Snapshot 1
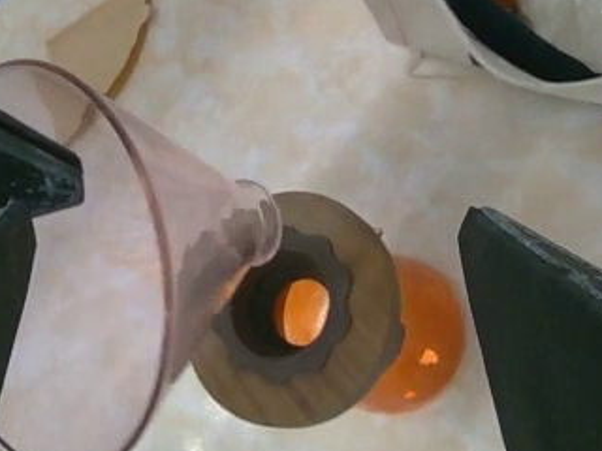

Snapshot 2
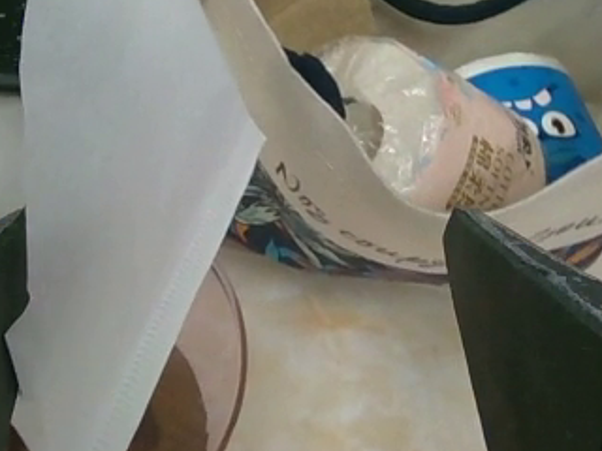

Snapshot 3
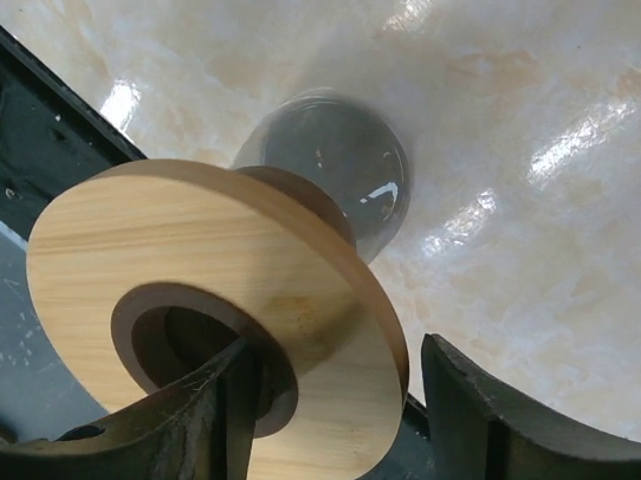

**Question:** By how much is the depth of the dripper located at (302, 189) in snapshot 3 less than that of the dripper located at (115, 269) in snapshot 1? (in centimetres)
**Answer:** 9.9 cm

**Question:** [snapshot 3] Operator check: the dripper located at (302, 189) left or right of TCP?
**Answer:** left

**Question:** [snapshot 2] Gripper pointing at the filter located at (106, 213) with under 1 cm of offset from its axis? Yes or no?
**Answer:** no

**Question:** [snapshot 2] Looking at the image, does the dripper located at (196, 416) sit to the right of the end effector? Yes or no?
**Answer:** no

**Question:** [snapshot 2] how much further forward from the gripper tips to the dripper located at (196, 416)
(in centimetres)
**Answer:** 1.4 cm

